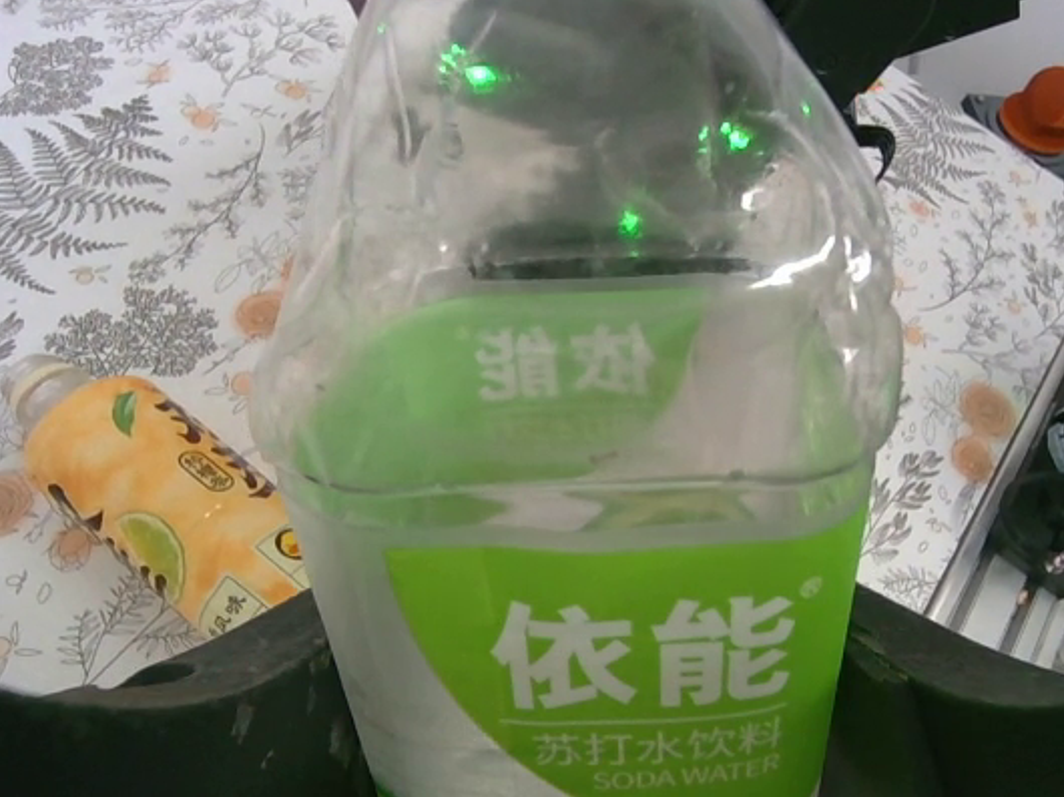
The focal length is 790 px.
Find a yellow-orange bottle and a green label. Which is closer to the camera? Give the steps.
Yellow-orange bottle: at (151, 508), depth ≈ 30.0 cm
Green label: at (623, 549), depth ≈ 6.6 cm
Compare the depths: 6.6 < 30.0
Closer: green label
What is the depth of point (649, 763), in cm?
7.5
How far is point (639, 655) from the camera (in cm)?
7.0
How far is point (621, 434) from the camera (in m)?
0.065
